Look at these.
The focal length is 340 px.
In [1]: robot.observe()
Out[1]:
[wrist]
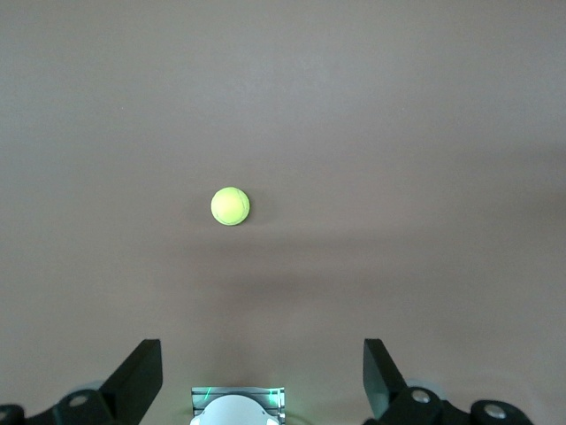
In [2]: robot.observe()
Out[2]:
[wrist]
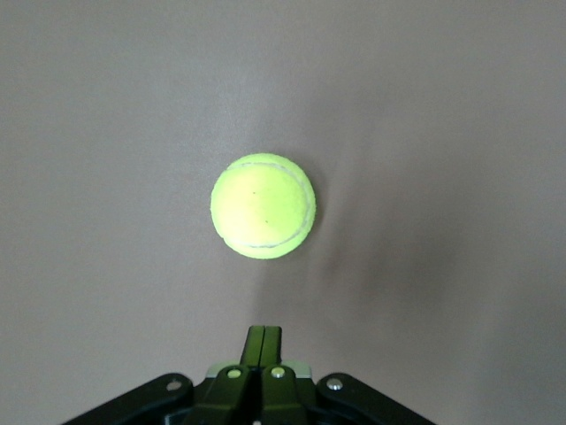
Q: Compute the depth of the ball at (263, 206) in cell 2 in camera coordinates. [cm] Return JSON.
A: {"result_cm": 20.5}
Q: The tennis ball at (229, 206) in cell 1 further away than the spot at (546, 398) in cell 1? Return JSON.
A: {"result": false}
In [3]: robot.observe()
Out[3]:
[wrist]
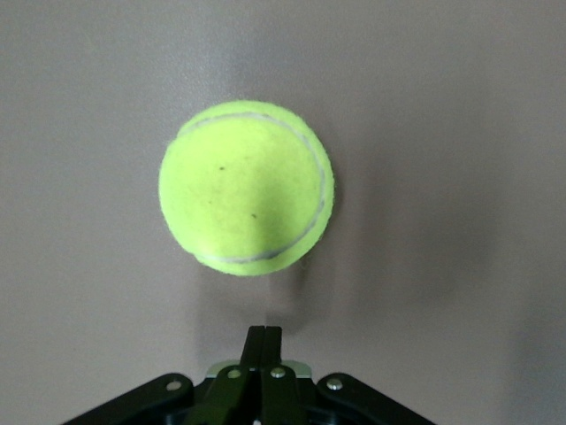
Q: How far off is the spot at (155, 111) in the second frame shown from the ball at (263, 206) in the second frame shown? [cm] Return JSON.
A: {"result_cm": 11.6}
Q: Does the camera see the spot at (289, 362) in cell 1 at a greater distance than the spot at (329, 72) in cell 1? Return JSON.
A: {"result": true}
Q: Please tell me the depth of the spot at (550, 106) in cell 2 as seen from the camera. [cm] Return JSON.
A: {"result_cm": 24.0}
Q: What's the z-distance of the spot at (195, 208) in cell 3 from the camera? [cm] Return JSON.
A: {"result_cm": 11.3}
